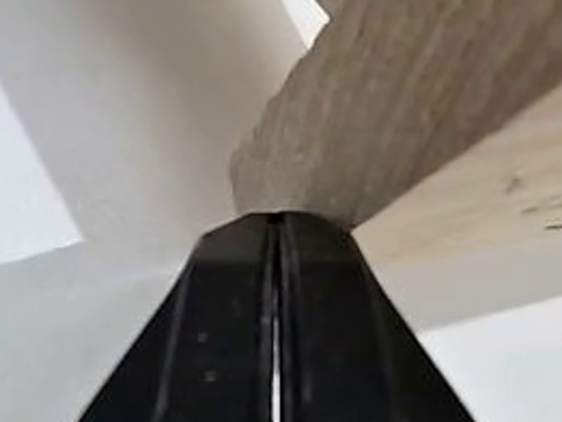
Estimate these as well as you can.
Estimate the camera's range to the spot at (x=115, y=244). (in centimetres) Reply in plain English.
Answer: The spot at (x=115, y=244) is at a depth of 12.7 cm.
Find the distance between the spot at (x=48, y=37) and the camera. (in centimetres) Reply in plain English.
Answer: Relative to the camera, the spot at (x=48, y=37) sits at a depth of 14.1 cm.
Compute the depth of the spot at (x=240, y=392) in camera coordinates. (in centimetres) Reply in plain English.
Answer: The spot at (x=240, y=392) has a depth from the camera of 6.3 cm.
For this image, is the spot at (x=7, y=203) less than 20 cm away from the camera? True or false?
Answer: true
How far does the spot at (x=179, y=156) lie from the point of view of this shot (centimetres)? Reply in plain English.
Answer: The spot at (x=179, y=156) is at a depth of 14.2 cm.
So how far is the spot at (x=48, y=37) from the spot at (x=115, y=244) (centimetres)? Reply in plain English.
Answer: A straight line from the spot at (x=48, y=37) to the spot at (x=115, y=244) would be 5.0 cm long.
